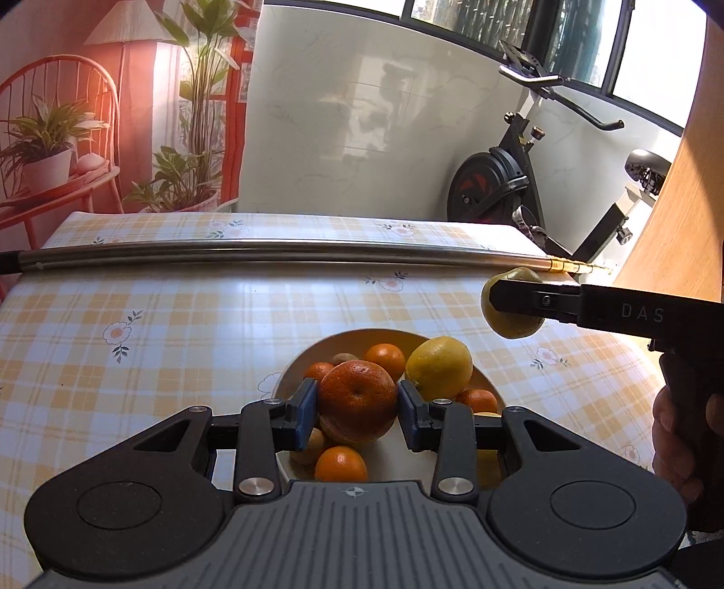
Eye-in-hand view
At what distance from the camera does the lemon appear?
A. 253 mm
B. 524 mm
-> A. 253 mm
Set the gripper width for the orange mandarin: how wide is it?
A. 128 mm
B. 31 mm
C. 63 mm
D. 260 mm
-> B. 31 mm
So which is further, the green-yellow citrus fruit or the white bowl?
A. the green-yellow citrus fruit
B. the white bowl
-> B. the white bowl
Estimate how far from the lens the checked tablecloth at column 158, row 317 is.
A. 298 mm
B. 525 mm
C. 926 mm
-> A. 298 mm
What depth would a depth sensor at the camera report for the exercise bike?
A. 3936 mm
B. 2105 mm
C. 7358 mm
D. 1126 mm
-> D. 1126 mm
